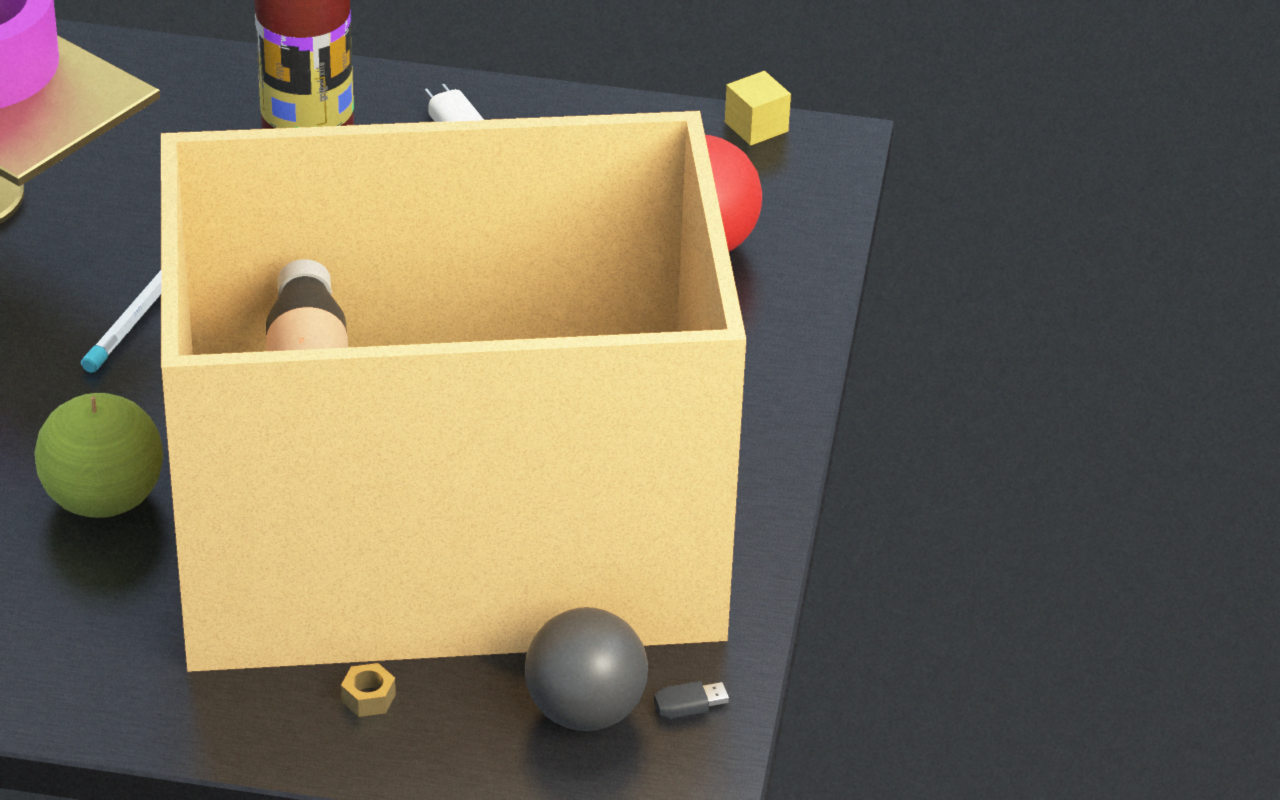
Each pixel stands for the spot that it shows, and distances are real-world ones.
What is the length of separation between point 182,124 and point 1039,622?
44.49 inches

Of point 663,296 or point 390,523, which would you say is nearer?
point 390,523

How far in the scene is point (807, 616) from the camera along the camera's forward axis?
3.08 meters

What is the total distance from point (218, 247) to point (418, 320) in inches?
5.02

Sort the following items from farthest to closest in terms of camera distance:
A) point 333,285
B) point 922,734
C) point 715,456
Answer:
1. point 922,734
2. point 333,285
3. point 715,456

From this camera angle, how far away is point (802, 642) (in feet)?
10.04

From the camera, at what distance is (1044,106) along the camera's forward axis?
145.26 inches

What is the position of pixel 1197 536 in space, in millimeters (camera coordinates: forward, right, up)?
(3180, 520, -127)

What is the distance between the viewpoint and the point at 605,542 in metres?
1.85

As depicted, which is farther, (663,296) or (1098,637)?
(1098,637)

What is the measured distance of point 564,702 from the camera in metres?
1.81

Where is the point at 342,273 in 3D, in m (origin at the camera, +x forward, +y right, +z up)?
(1.951, -0.170, 0.072)

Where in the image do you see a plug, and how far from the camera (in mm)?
[689,699], 1857 mm

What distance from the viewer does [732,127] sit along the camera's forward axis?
2.27 metres

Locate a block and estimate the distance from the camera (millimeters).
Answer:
(757,108), 2241 millimeters

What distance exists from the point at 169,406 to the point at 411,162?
0.23 m

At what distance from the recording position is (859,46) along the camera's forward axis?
3.77 m

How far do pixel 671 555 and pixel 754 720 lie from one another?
0.331 ft

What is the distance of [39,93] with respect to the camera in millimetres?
2084
